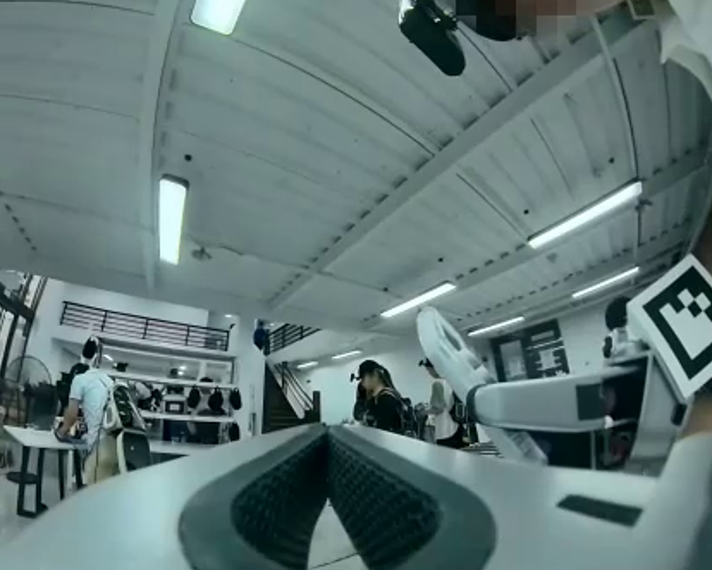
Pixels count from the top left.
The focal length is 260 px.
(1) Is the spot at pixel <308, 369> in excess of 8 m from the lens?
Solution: No
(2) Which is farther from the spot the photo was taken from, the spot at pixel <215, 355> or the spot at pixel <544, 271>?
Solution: The spot at pixel <544, 271>
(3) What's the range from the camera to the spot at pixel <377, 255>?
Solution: 3.25 m
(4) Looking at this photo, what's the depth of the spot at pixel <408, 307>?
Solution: 3.59 m
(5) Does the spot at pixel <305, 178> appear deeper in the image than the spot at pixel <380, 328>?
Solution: No
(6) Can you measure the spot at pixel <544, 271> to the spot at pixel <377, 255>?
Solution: 2.92 m
